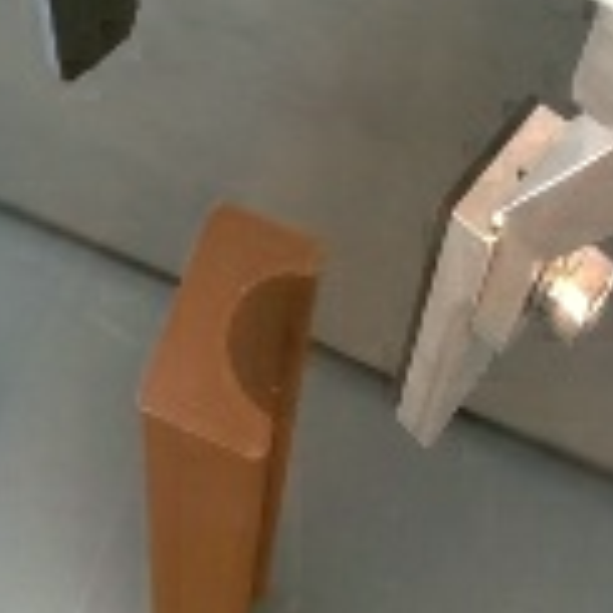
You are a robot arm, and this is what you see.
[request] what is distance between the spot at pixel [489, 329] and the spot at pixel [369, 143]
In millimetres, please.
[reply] 215 millimetres
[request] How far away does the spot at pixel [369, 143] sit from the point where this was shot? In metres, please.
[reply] 0.338 metres
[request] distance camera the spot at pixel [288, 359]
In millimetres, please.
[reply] 205 millimetres
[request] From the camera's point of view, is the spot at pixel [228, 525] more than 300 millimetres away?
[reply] no
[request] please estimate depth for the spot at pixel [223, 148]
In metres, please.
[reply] 0.347 metres
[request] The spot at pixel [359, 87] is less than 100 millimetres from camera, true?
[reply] no
